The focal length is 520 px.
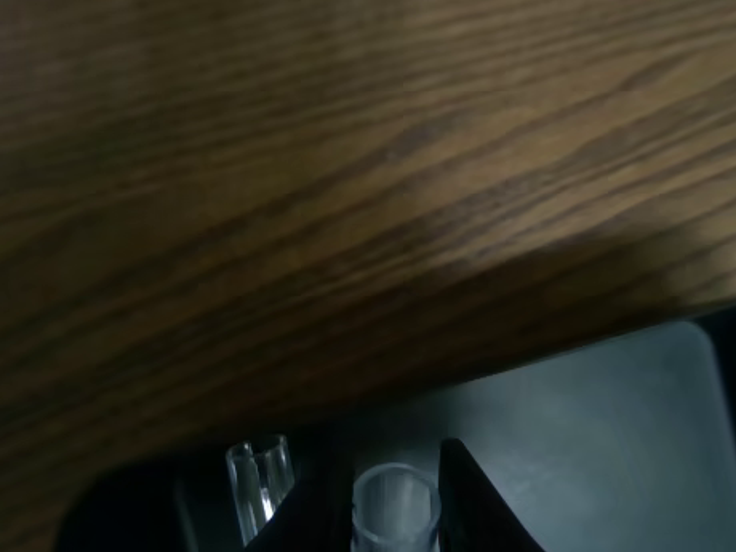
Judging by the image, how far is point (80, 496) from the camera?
152 mm

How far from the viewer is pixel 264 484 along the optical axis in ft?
0.490

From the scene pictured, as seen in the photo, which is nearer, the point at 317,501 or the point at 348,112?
the point at 317,501

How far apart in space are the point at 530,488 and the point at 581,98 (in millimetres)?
120

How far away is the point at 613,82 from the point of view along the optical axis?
15.7 centimetres

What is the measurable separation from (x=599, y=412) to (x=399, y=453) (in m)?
0.062

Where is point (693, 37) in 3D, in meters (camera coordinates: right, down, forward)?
(0.103, -0.075, 0.158)

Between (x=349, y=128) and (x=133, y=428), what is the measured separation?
0.355ft

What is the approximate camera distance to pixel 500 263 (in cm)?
15.5

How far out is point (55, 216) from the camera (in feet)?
0.506

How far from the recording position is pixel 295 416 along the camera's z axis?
0.153 m

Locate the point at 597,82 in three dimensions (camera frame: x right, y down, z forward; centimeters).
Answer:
(7.1, -6.0, 15.7)

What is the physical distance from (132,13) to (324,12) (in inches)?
2.23

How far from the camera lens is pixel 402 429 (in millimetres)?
153

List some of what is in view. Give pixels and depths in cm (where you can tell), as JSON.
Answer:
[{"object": "clear test tube", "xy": [399, 504]}, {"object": "wooden table", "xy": [373, 149], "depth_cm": 15.6}]

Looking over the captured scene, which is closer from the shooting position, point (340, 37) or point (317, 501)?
point (317, 501)

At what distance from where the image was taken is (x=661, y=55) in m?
0.158
